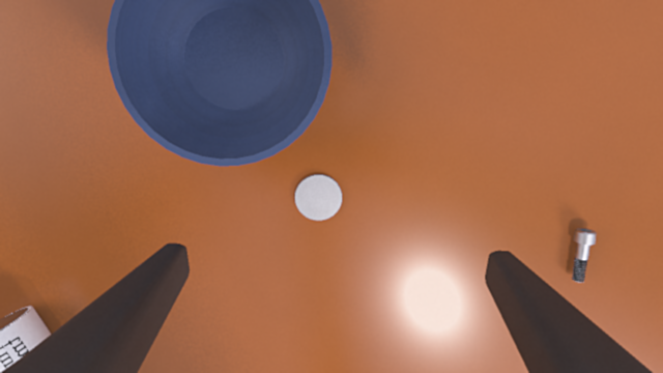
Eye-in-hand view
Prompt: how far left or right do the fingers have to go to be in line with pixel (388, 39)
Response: About 2.2cm to the right, I think.

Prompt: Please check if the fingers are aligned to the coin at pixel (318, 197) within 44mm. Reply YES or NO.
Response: YES

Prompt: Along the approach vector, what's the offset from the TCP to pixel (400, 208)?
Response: Approx. 9.3cm.

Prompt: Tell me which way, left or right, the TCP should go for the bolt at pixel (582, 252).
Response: For the bolt at pixel (582, 252), it's right.

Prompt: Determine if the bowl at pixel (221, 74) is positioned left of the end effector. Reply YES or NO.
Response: YES

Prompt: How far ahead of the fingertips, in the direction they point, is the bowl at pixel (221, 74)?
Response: Around 9.7cm forward.

